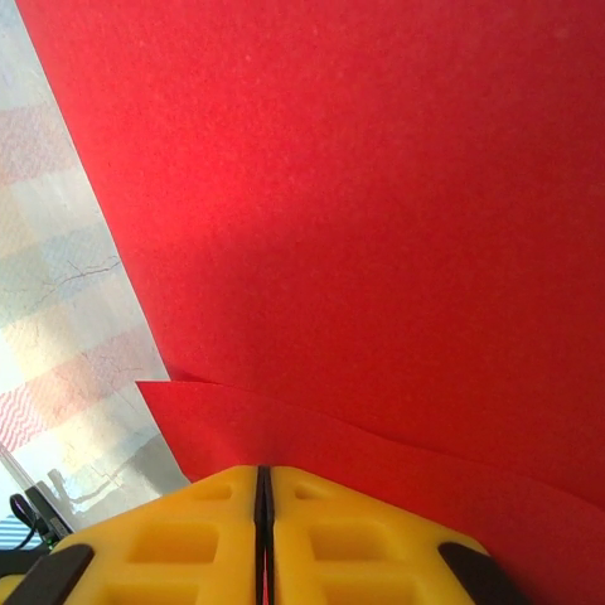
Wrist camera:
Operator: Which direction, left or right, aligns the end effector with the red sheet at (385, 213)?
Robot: right
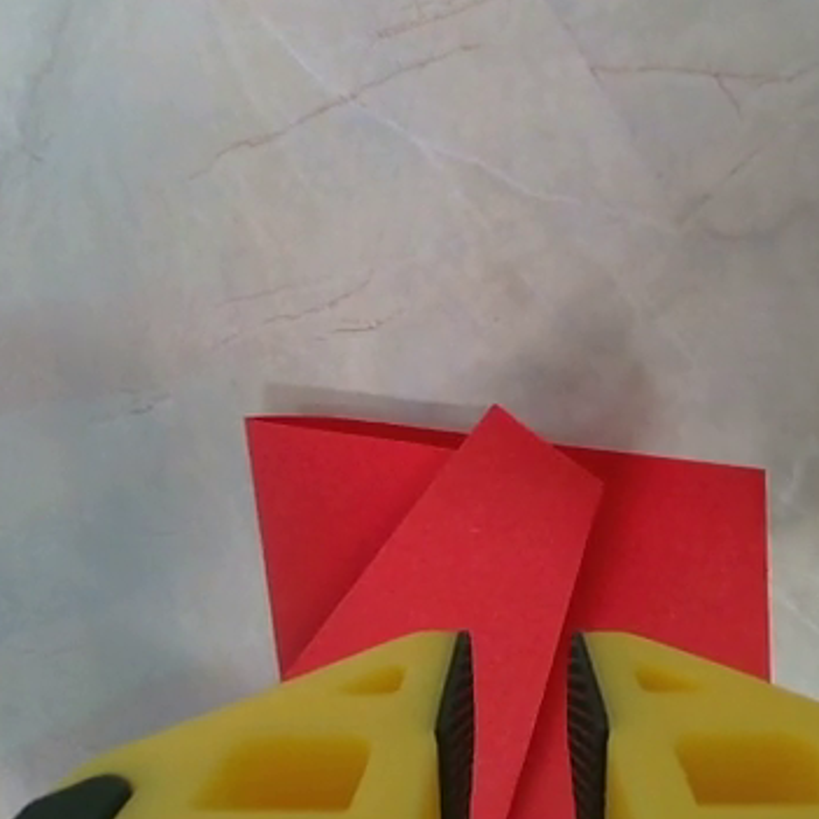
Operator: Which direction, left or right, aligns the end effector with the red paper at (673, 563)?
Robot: right
